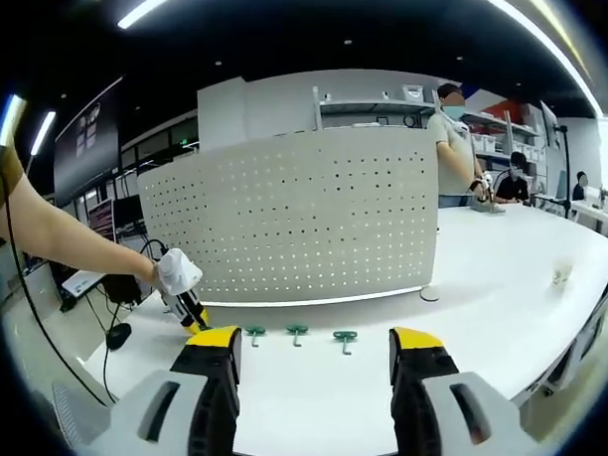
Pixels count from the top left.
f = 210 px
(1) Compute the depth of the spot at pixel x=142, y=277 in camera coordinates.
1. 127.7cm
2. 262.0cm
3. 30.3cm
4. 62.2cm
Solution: 3. 30.3cm
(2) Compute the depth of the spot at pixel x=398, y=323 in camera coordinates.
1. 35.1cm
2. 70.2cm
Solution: 1. 35.1cm
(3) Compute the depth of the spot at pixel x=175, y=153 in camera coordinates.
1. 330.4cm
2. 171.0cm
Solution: 1. 330.4cm
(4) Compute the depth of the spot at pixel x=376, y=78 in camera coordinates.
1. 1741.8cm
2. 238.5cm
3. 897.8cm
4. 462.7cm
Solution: 2. 238.5cm
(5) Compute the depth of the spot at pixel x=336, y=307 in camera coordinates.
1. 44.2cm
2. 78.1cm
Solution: 1. 44.2cm
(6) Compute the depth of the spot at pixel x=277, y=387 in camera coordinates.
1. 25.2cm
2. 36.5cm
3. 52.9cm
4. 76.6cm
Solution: 1. 25.2cm
